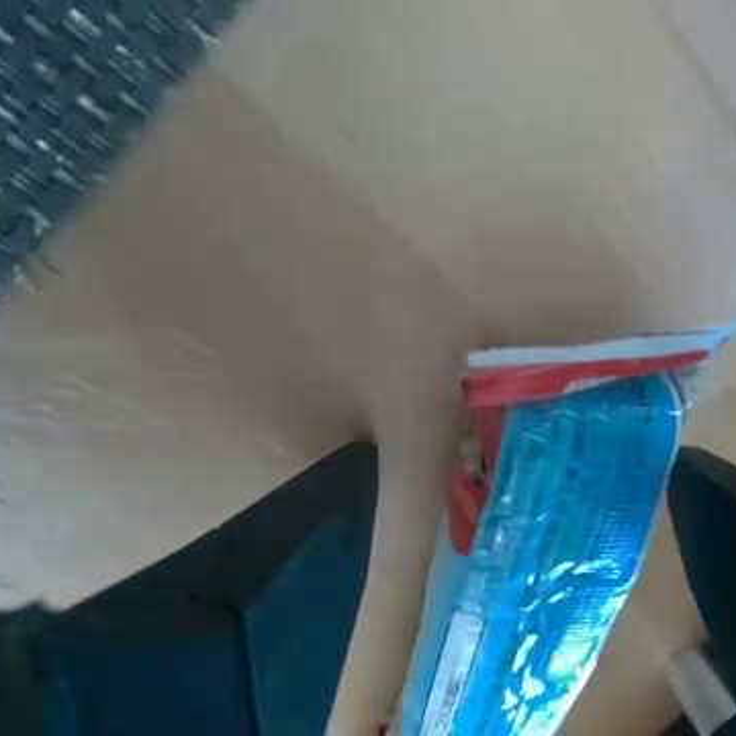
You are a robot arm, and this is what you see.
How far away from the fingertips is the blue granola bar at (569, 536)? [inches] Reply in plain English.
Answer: The distance separating the blue granola bar at (569, 536) from the fingertips is 0.4 inches.
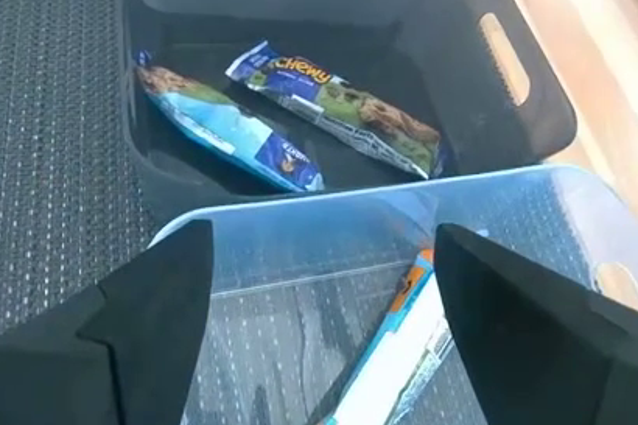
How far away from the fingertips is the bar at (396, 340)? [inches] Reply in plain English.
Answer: The distance separating the bar at (396, 340) from the fingertips is 5.0 inches.
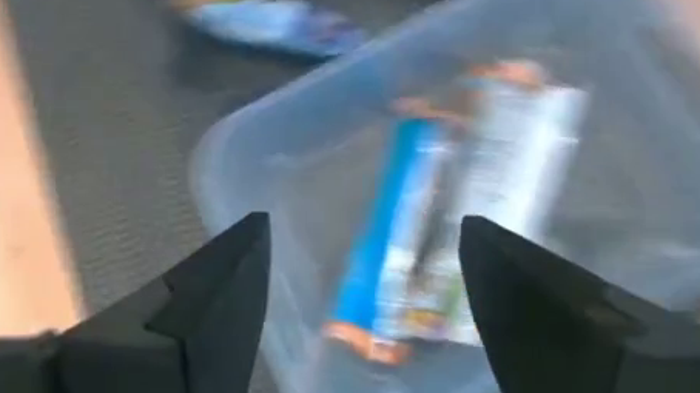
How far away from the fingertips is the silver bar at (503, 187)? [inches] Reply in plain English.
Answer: The distance separating the silver bar at (503, 187) from the fingertips is 5.7 inches.
